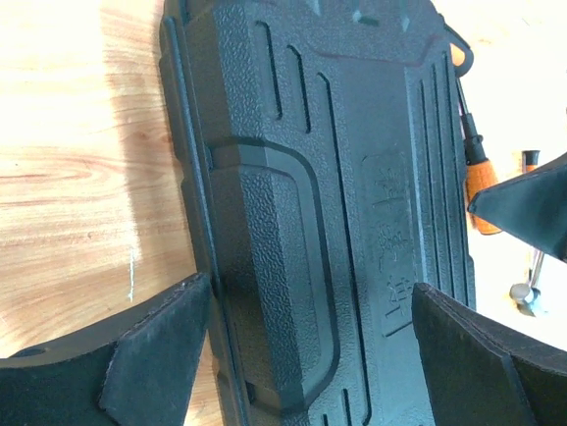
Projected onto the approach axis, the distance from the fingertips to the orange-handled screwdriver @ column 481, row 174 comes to 6.6 inches.
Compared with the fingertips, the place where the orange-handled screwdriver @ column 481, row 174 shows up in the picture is higher.
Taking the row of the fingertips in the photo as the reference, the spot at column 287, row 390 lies below it.
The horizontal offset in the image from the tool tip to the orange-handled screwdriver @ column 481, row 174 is 5.5 inches to the right.
